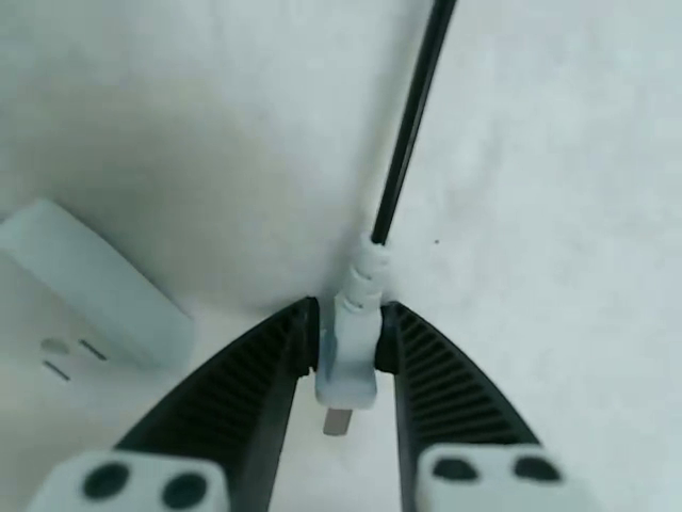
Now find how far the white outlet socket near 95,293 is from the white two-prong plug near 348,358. About 2.6 in.
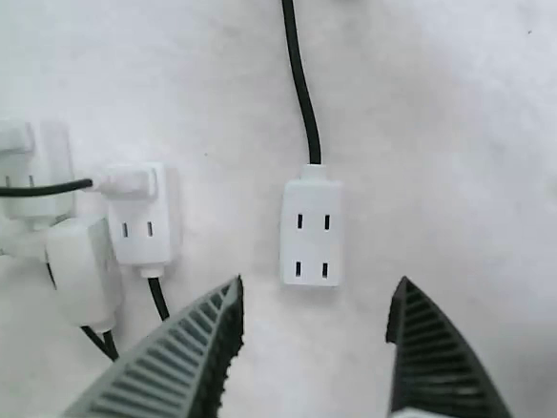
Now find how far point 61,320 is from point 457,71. About 8.4 in.
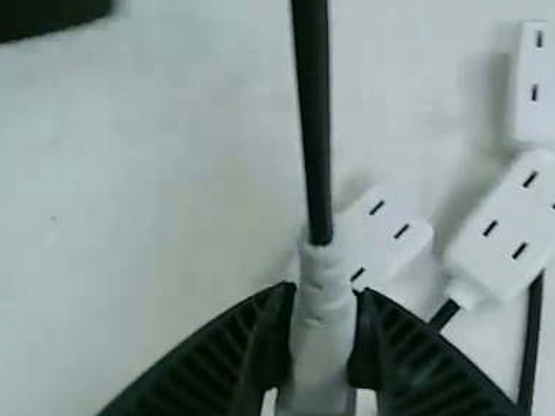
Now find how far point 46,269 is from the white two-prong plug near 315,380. About 6.8 in.
